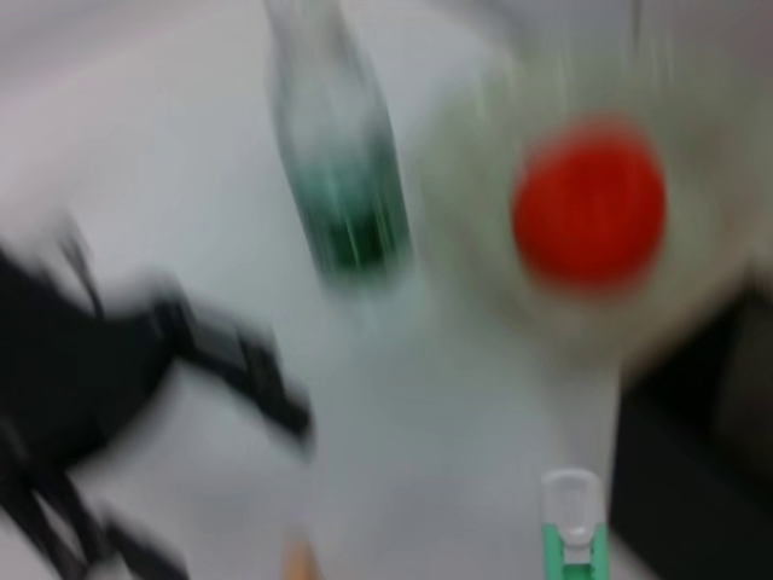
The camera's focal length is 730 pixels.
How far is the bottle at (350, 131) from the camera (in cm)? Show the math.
Physical size ≈ 5.7 cm
Edges: (280, 146), (389, 123)
Size in the image = √((389 - 280)² + (146 - 123)²) = 111 px
Distance from the camera = focal length × physical size / size in the image = 730 × 5.7 / 111 = 37.5 cm
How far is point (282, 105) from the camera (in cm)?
34.6
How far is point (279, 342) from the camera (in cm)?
42.6
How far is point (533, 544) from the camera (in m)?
0.332
